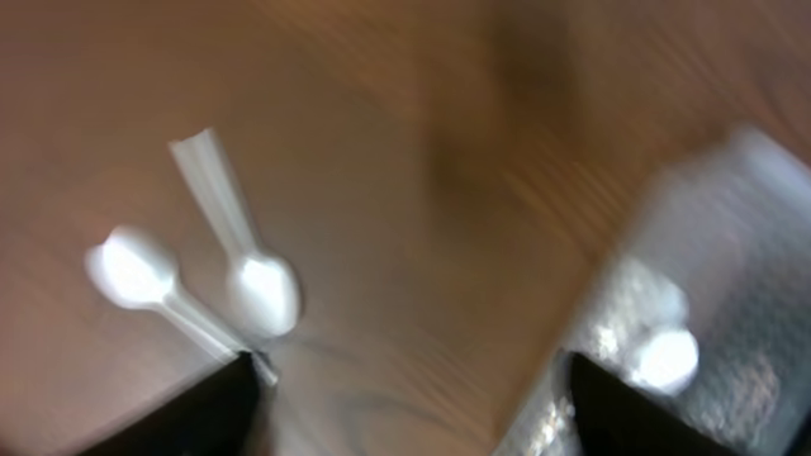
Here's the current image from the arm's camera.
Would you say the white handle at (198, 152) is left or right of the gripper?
left
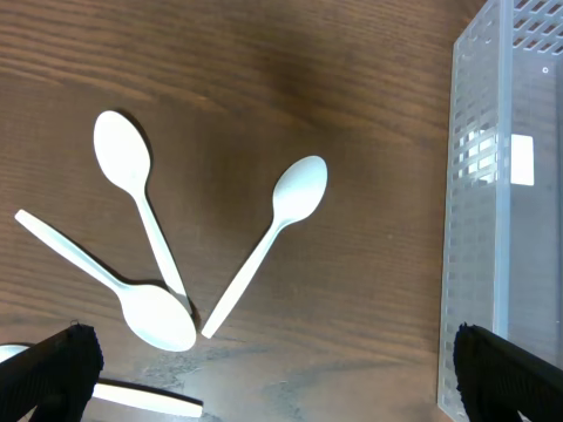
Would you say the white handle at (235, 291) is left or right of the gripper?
left
